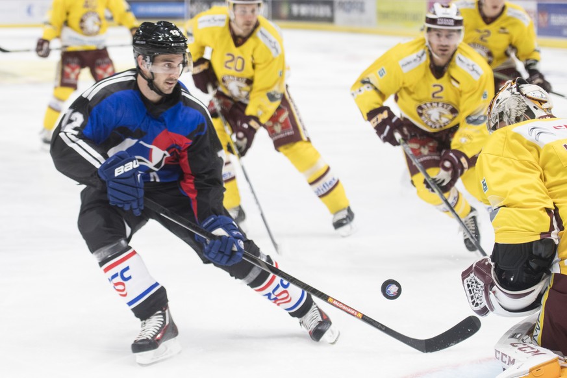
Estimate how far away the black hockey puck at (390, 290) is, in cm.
463.3
